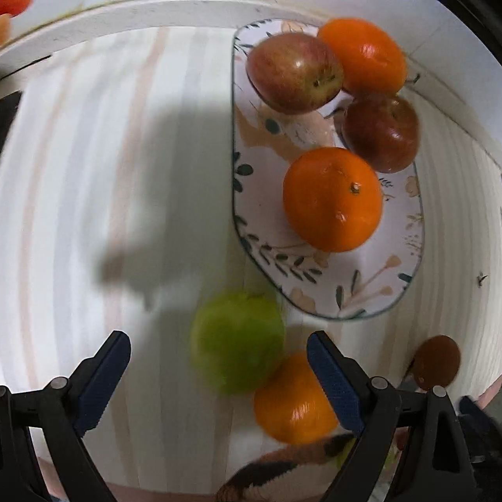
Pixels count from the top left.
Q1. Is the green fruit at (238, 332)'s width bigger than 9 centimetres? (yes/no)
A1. no

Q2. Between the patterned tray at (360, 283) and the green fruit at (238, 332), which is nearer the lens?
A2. the green fruit

